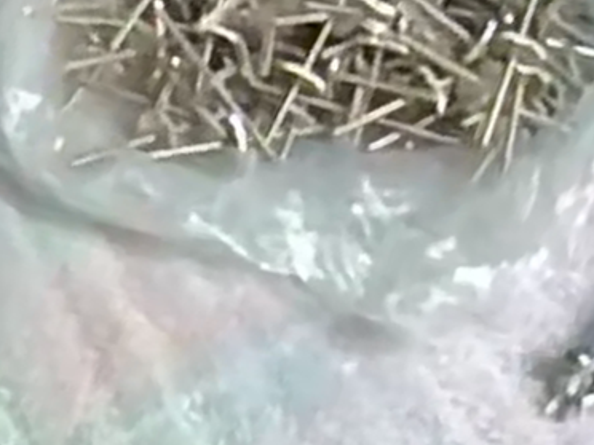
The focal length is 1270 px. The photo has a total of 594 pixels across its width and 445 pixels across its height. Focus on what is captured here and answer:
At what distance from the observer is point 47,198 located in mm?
336

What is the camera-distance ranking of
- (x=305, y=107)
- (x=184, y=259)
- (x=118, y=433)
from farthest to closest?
1. (x=305, y=107)
2. (x=184, y=259)
3. (x=118, y=433)

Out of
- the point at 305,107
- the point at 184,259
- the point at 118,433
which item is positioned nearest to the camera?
the point at 118,433

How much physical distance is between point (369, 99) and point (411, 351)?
0.275 feet

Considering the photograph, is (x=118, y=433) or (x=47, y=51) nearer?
(x=118, y=433)

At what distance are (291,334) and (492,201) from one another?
6.6cm

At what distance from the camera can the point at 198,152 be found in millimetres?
349

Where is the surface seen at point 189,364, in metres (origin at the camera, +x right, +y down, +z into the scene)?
(-0.026, 0.034, 0.310)

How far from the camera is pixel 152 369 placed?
0.307 m

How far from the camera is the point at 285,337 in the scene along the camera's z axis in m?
0.319

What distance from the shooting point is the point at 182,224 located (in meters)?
0.329

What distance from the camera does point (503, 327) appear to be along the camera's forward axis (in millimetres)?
325

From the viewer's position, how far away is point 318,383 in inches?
12.14

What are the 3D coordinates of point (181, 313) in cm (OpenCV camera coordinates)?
(-2.9, 2.3, 32.1)

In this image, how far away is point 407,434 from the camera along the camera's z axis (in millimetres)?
301

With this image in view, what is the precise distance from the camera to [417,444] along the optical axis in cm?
30.0

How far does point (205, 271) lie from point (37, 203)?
50 mm

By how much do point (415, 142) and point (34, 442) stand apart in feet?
0.462

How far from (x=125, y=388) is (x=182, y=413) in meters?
0.015

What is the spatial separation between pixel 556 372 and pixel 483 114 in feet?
0.269

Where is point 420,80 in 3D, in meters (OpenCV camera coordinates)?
(0.035, -0.040, 0.360)

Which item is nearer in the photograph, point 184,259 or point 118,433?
point 118,433

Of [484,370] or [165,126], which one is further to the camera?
[165,126]
